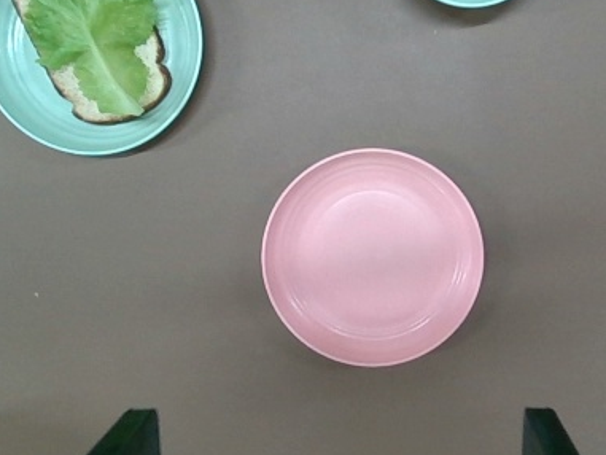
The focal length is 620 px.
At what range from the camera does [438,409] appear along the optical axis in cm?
58.9

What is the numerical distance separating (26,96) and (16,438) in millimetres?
329

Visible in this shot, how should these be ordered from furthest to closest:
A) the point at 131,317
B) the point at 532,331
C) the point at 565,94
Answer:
1. the point at 131,317
2. the point at 532,331
3. the point at 565,94

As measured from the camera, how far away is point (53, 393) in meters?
0.63

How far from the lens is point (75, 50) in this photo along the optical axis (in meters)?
0.54

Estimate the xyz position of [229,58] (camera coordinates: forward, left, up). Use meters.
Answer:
(0.563, 0.065, 0.154)

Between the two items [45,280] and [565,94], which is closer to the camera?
[565,94]

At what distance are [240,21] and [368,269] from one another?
254mm

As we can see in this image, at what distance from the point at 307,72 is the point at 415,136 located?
0.374 feet

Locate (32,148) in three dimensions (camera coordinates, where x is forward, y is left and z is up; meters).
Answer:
(0.599, 0.247, 0.074)

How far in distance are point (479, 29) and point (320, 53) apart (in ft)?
0.48

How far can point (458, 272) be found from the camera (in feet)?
1.82

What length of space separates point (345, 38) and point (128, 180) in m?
0.24

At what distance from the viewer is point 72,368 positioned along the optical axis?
2.060 feet

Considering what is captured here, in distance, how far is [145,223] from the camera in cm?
59.7

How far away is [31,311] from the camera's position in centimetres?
62.4

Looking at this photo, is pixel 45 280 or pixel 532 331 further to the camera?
pixel 45 280

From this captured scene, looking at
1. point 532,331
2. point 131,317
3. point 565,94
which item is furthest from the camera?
point 131,317

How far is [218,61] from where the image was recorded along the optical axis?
56.5 cm

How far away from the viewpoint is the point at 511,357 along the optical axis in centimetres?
57.1

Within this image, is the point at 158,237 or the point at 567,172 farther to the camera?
the point at 158,237

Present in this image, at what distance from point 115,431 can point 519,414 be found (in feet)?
1.69

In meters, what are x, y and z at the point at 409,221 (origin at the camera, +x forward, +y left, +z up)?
(0.562, -0.099, 0.005)
